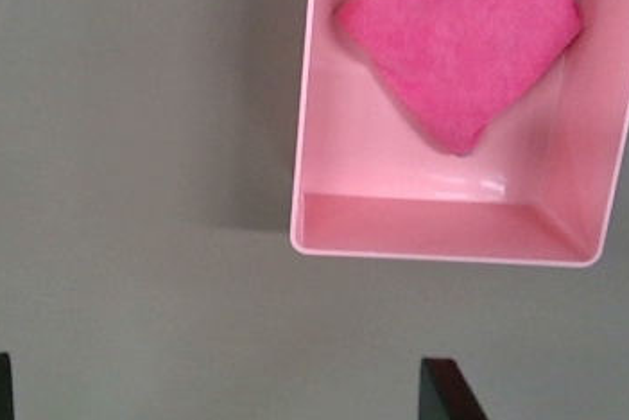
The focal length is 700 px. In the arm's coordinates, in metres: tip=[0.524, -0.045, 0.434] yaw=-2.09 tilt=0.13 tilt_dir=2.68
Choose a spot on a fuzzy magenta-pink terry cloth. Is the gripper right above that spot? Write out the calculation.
Fuzzy magenta-pink terry cloth: pixel (465, 36)
Going straight down, the gripper lands at: (245, 66)
Error right in the picture ≈ 0.177 m
Error up in the picture ≈ 0.027 m
Picture right, in the arm's axes = (cos(yaw), sin(yaw)) = (cos(-2.09), sin(-2.09)) = (-0.496, -0.868)
Picture up, in the arm's axes = (-sin(yaw), cos(yaw)) = (0.868, -0.496)
Move = error right * picture right + error up * picture up = 0.177 * (-0.496, -0.868) + 0.027 * (0.868, -0.496) = (-0.064, -0.167) m
New position = tip + move = (0.524, -0.045) + (-0.064, -0.167) = (0.460, -0.212) m
Length of the move = sqrt((-0.064)^2 + (-0.167)^2) = 0.179 m
Lined up (within 0.02 m)? 0.179 >= 0.02, so no
